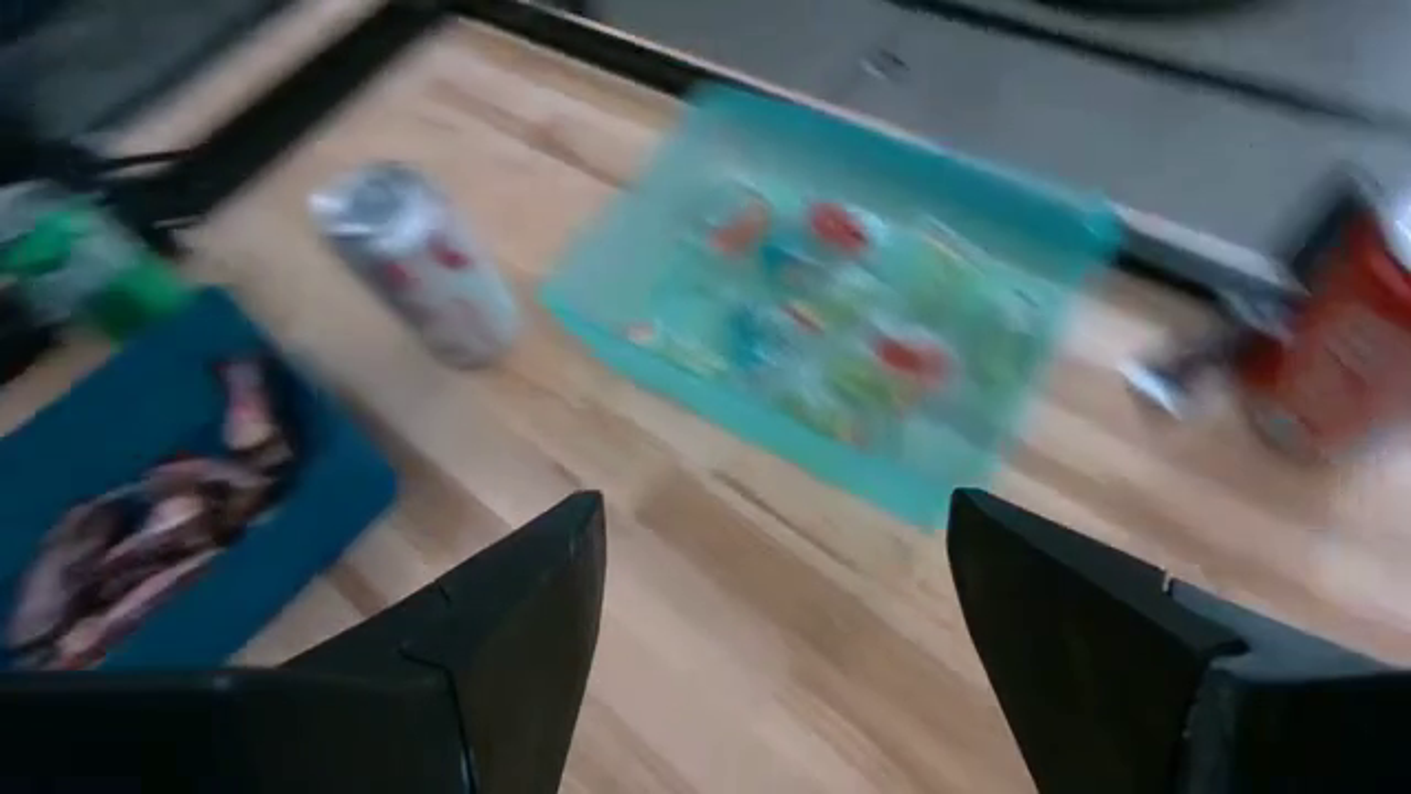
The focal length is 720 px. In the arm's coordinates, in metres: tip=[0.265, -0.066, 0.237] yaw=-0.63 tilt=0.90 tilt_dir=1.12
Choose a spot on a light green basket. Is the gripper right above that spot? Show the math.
Light green basket: at (1041, 228)
Where the gripper would land: (866, 713)
Gap right in the image ≈ 0.121 m
Gap up in the image ≈ 0.238 m
Image right, in the arm's axes = (cos(yaw), sin(yaw)) = (cos(-0.63), sin(-0.63)) = (0.808, -0.589)
Image up, in the arm's axes = (-sin(yaw), cos(yaw)) = (0.589, 0.808)
Move = gap right * image right + gap up * image up = 0.121 * (0.808, -0.589) + 0.238 * (0.589, 0.808) = (0.238, 0.121) m
New position = tip + move = (0.265, -0.066) + (0.238, 0.121) = (0.503, 0.055) m
Distance to move = sqrt(0.238^2 + 0.121^2) = 0.267 m
Lined up (within 0.02 m)? 0.267 >= 0.02, so no
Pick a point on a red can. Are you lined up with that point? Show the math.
Red can: at (1326, 378)
Where the gripper would land: (866, 713)
Gap right in the image ≈ 0.205 m
Gap up in the image ≈ 0.117 m
Image right, in the arm's axes = (cos(yaw), sin(yaw)) = (cos(-0.63), sin(-0.63)) = (0.808, -0.589)
Image up, in the arm's axes = (-sin(yaw), cos(yaw)) = (0.589, 0.808)
Move = gap right * image right + gap up * image up = 0.205 * (0.808, -0.589) + 0.117 * (0.589, 0.808) = (0.235, -0.026) m
New position = tip + move = (0.265, -0.066) + (0.235, -0.026) = (0.500, -0.092) m
Distance to move = sqrt(0.235^2 + (-0.026)^2) = 0.236 m
Lined up (within 0.02 m)? 0.236 >= 0.02, so no
